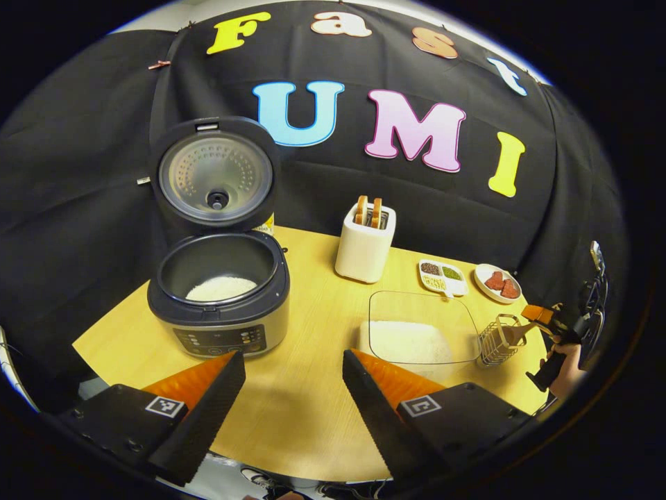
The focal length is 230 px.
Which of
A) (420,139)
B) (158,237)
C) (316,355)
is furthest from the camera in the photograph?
(158,237)

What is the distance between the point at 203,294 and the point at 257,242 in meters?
0.162

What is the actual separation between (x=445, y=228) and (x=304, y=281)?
596 millimetres

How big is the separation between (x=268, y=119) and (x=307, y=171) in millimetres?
276

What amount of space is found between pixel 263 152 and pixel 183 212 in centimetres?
21.0

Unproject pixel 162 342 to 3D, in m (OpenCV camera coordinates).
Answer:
(-0.324, 0.212, 0.304)

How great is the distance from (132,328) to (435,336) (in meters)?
0.652

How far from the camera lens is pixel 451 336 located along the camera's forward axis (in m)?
0.395

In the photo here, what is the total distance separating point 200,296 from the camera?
0.366 meters

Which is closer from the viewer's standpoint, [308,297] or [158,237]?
[308,297]

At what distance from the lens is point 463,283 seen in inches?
23.80

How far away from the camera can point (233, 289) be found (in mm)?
409

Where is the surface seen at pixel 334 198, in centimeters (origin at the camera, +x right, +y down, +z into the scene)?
(1.1, -21.0, 79.1)

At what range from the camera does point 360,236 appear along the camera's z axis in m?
0.512

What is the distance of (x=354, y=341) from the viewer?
409 mm

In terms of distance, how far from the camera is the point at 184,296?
34.3 centimetres

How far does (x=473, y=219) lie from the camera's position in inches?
29.73

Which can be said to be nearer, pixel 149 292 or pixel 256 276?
pixel 149 292

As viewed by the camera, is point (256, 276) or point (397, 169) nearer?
point (256, 276)

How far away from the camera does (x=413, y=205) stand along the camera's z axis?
76.9 cm

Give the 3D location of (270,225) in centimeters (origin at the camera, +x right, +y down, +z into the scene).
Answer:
(-20.3, -9.3, 69.9)

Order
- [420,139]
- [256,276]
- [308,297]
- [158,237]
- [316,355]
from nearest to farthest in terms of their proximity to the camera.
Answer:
[316,355], [256,276], [308,297], [420,139], [158,237]

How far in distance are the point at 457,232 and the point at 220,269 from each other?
0.838 meters
